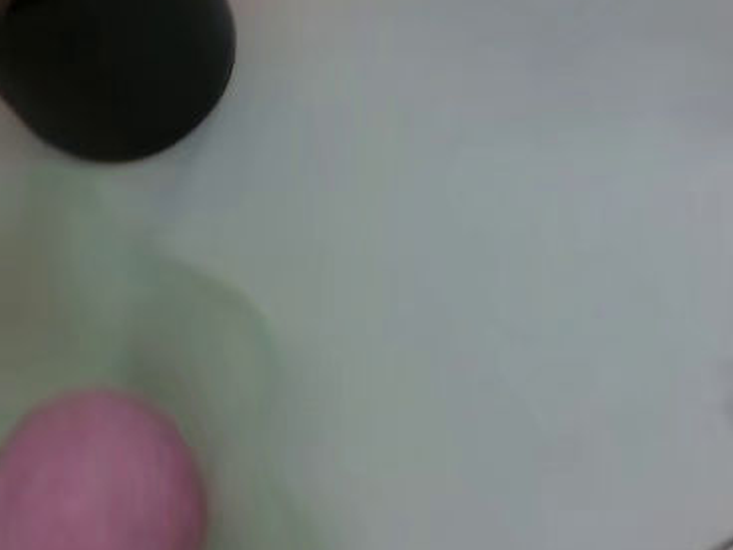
When you look at this photo, can you tell me which of the two, the spot at (48,519) or the spot at (234,206), is positioned farther away from the camera that took it? Use a full sentence.

Comparing how far the spot at (48,519) and the spot at (234,206) are from the camera, the farther is the spot at (234,206).

Give me the depth of the spot at (230,268). (in centimeters) Use a full sentence.

By my estimate, the spot at (230,268) is 38.3 centimeters from the camera.

How far is the spot at (307,297) from where the picture was taken, in centimeters? Use a full sentence.

The camera sees the spot at (307,297) at a depth of 37.9 centimeters.

What distance separates the spot at (224,361) from the camera, in centimeters? Use a full sentence.

The range from the camera to the spot at (224,361) is 33.9 centimeters.

